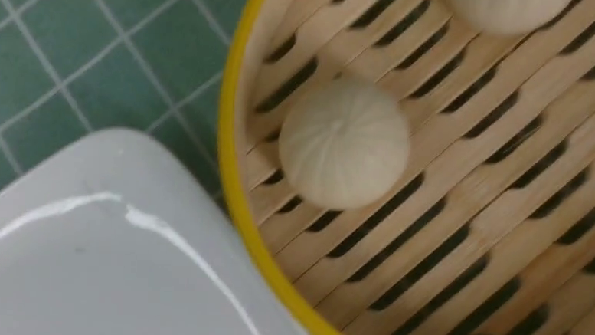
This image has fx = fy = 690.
- camera range to the spot at pixel (286,152) (cm): 28
- camera range to the spot at pixel (591,11) (cm): 31
- 3D distance between the spot at pixel (468,155) and the spot at pixel (549,77) (cm): 5
- the spot at pixel (468,155) distance from lens (cm): 30
- the spot at pixel (445,85) distance to camera (cm): 31
